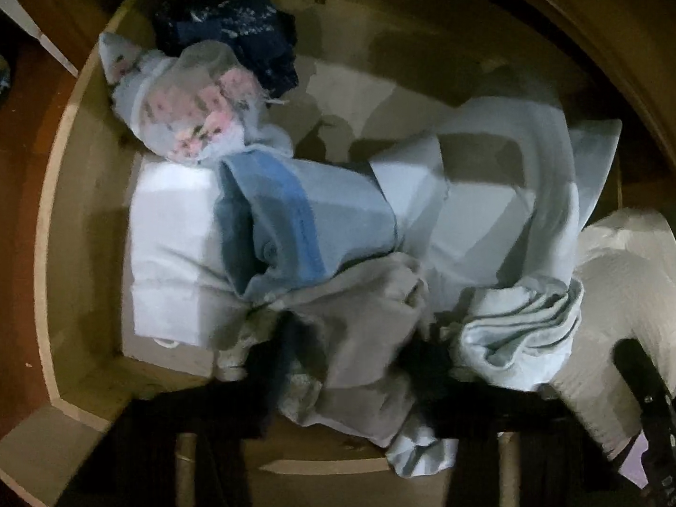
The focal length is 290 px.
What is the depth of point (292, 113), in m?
0.16
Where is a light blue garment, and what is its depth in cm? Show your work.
Position in the image: (292, 220)
Edges: (292, 158), (317, 284)
Size in the image = √((317 - 292)² + (284 - 158)²) = 128 px
Actual size ≈ 4.5 cm
Distance from the camera = focal length × actual size / size in the image = 290 × 4.5 / 128 = 10.2 cm
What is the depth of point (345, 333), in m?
0.10
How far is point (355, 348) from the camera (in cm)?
9.8
